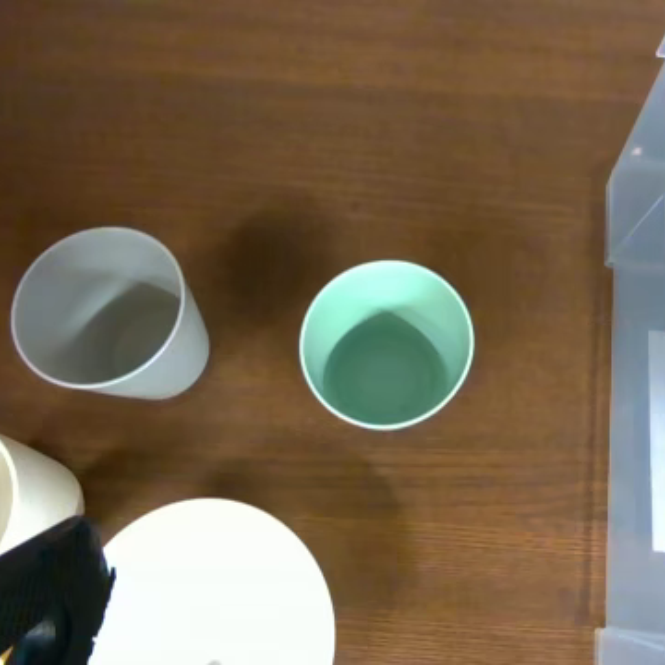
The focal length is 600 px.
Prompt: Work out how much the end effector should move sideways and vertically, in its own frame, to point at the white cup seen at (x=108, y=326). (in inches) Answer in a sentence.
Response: To line the gripper up with the white cup seen at (x=108, y=326) in its own frame, it should move 6.4 inches to the left and 2.8 inches down.

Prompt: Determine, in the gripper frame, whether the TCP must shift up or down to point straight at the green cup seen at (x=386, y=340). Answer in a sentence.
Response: In the tool frame, pointing straight at the green cup seen at (x=386, y=340) requires the gripper to move down.

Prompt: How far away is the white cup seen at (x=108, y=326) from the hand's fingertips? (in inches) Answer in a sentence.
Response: The separation between the fingertips and the white cup seen at (x=108, y=326) measures 11.5 inches.

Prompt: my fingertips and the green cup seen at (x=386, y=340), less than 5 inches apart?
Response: Nope

